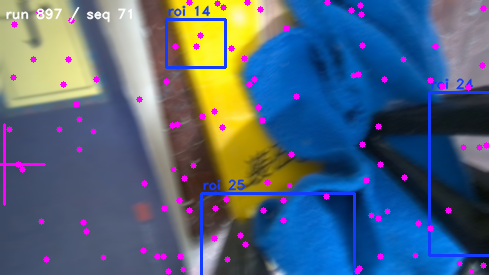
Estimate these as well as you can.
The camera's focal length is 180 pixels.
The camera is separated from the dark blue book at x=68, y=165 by 7 centimeters.
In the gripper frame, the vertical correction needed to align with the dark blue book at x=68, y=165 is 5 centimeters up.
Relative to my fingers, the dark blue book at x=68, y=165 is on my left.
